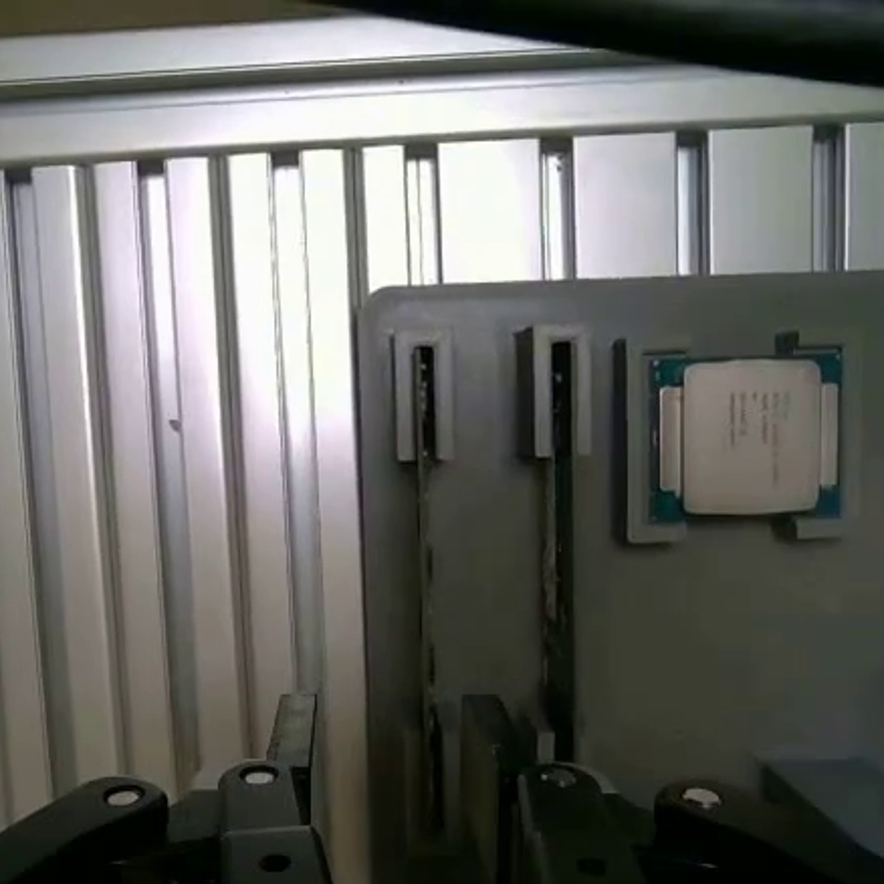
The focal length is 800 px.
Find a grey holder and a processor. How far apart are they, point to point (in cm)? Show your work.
Grey holder: pixel (695, 685), depth ≈ 23.6 cm
Processor: pixel (739, 434), depth ≈ 21.7 cm
Offset in the image plane ≈ 7.3 cm
Depth offset = 23.6 - 21.7 = 1.9 cm
Distance = √(offset in the image plane² + depth offset²) = √(7.3² + 1.9²) = 7.5 cm
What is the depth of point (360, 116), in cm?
23.8
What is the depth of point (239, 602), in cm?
25.3
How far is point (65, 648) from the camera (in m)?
0.255
